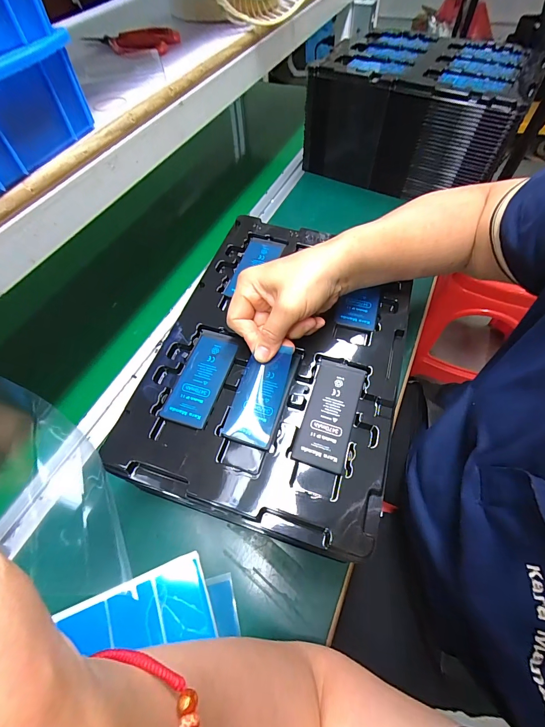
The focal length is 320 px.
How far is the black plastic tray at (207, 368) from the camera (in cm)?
32.5
